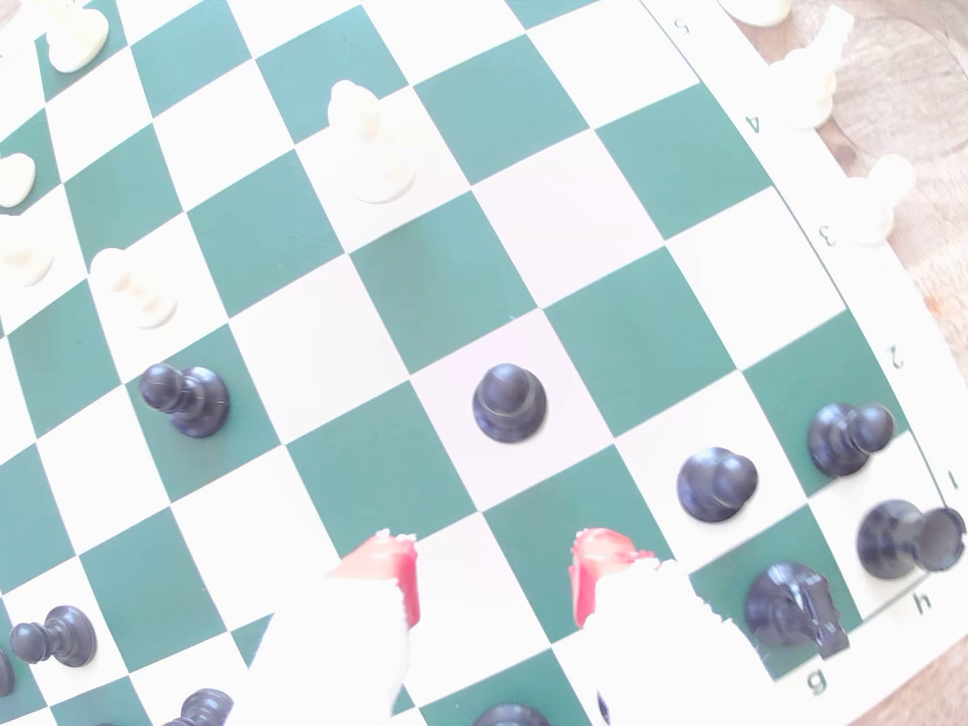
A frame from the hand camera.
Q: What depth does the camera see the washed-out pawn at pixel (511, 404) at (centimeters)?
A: 19.2
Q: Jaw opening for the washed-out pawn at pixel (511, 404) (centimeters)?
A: 1.8
